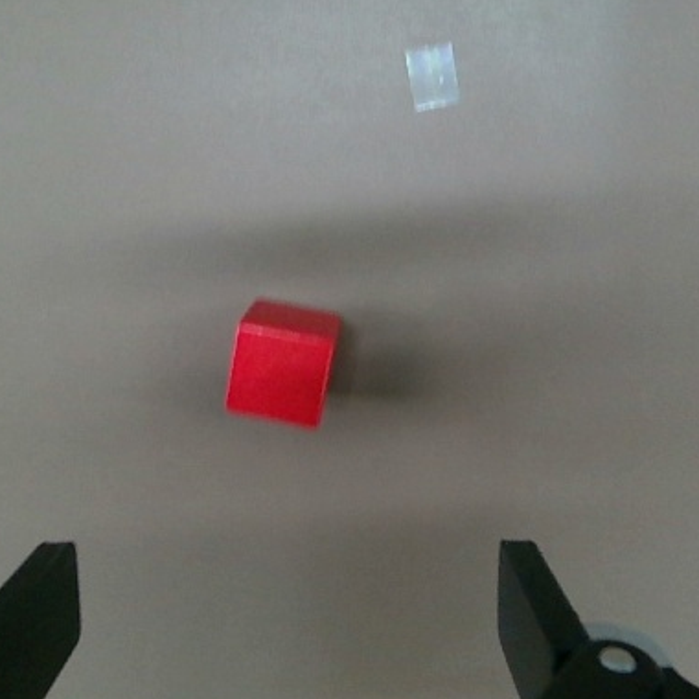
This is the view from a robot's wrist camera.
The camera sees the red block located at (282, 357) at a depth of 351 millimeters.
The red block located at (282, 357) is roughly 48 millimeters across.
